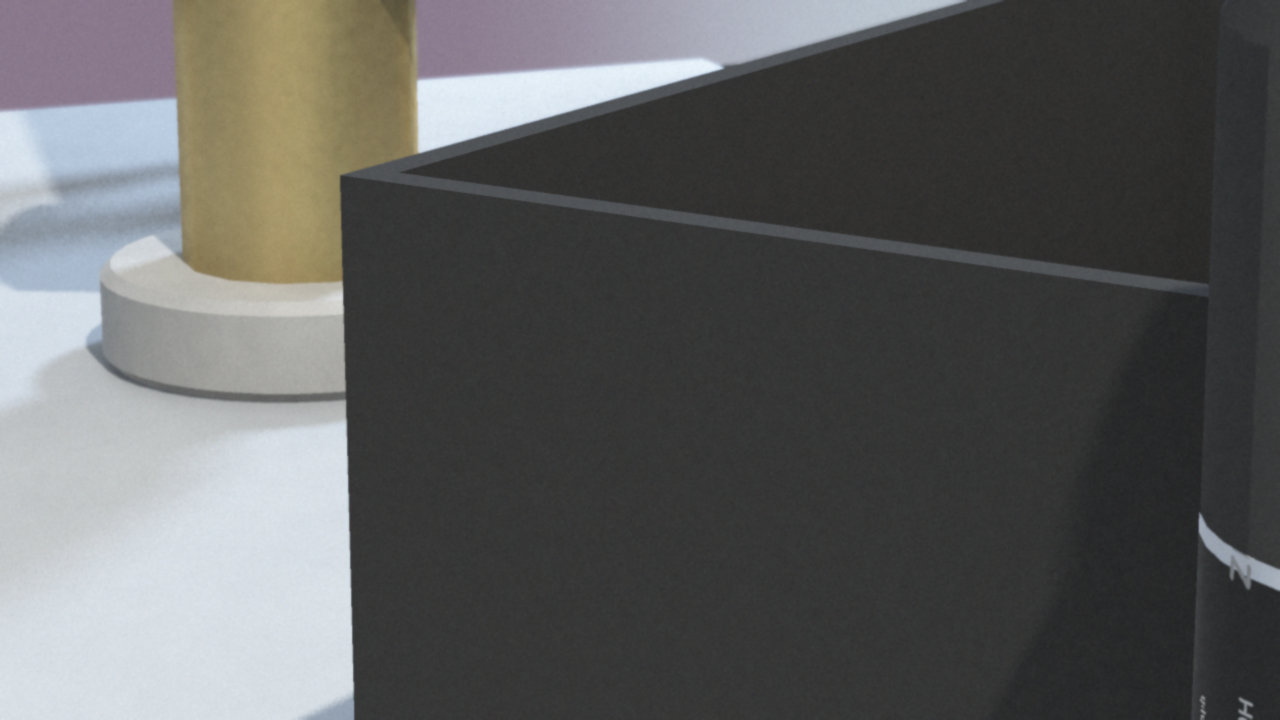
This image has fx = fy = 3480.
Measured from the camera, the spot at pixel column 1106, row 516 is 63 centimeters away.
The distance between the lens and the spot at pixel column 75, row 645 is 95 centimeters.
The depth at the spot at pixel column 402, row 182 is 71 centimeters.
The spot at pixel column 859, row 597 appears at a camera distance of 67 centimeters.
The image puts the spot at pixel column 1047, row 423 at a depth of 64 centimeters.
